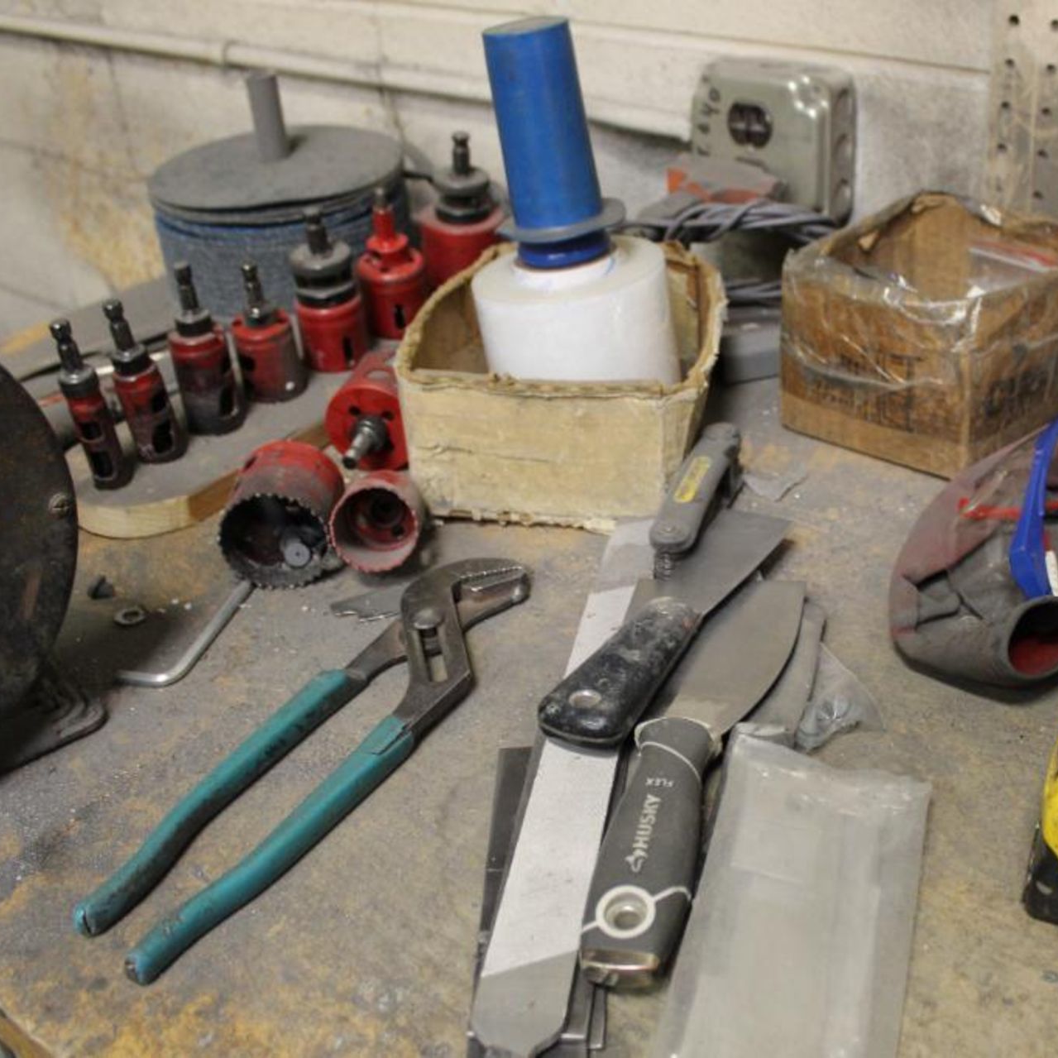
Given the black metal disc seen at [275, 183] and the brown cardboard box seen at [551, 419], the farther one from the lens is the black metal disc.
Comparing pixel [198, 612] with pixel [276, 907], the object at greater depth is pixel [198, 612].
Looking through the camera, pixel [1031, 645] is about 90 centimetres away.
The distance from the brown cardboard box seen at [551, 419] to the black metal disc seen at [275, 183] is 38 centimetres.
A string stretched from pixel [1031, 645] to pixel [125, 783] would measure 45 centimetres.
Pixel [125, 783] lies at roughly 86 centimetres from the camera.
